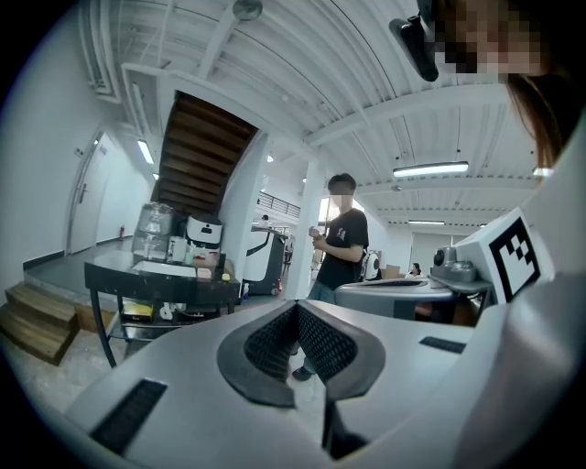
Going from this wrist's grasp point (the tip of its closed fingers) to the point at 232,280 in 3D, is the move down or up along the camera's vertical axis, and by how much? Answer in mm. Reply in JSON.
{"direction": "down", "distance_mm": 302}

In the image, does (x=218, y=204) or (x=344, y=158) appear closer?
(x=344, y=158)

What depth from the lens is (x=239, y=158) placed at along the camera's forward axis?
2145 mm

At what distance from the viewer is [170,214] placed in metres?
1.633

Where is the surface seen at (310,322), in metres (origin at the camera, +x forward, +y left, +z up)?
(0.087, -0.012, -0.065)

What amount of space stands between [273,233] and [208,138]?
1.896 meters

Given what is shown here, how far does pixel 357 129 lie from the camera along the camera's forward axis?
145.4 cm

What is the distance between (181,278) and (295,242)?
164.1 cm

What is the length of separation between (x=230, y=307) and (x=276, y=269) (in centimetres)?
132.6

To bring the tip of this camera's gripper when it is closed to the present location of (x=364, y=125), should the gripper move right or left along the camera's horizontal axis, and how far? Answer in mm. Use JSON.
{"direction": "right", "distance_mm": 877}

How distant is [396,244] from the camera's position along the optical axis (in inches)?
191.84

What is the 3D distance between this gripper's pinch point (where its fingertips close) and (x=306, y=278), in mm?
2032

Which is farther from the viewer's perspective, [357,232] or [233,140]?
[233,140]

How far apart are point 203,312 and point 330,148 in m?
2.986

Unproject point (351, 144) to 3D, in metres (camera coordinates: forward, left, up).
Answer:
(1.970, -0.954, 1.460)

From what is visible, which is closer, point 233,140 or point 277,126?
point 277,126

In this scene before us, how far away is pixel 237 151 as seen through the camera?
2106 millimetres

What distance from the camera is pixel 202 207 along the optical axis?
283.3 cm

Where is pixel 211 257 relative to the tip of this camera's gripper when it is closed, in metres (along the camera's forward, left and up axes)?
(1.024, 0.762, -0.185)

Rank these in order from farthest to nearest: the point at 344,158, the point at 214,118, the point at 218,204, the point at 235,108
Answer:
the point at 218,204 > the point at 344,158 > the point at 214,118 > the point at 235,108

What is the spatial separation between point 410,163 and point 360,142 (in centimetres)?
104.4

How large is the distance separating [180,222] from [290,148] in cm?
254.9

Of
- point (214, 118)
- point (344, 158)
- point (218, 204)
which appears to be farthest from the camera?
point (218, 204)

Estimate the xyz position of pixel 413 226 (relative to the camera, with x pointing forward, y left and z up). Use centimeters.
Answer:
(450.8, -480.0, 20.3)

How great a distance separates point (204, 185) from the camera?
241.9cm

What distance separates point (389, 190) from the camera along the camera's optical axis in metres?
2.684

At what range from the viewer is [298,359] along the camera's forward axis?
3.504 feet
